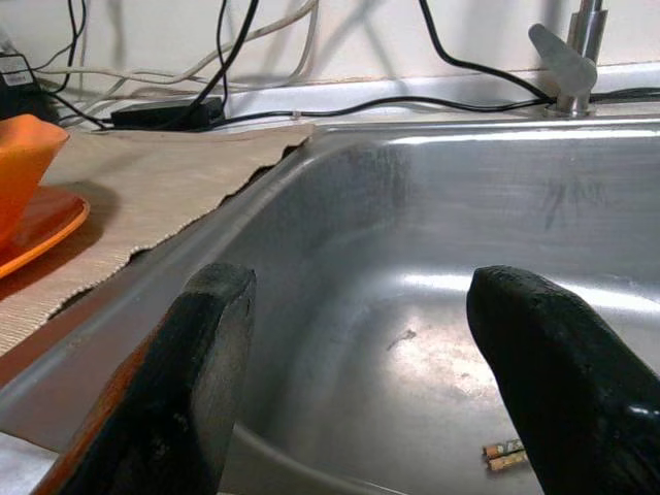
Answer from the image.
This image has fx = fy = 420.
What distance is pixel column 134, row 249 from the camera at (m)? 0.221 meters
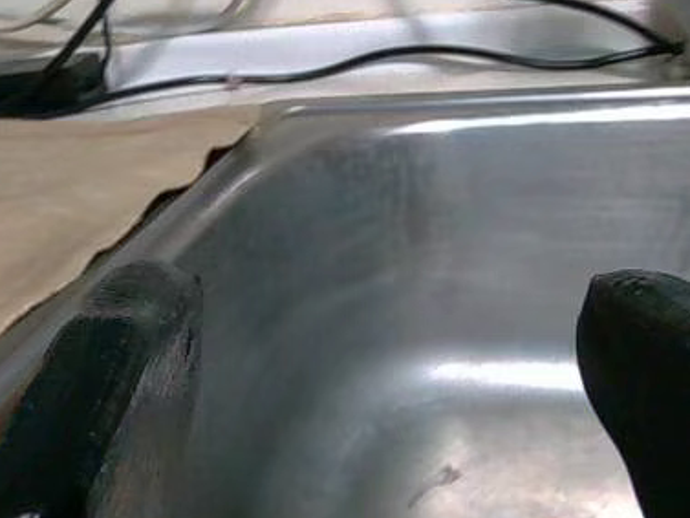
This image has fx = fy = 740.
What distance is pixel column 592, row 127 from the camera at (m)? 0.391 meters
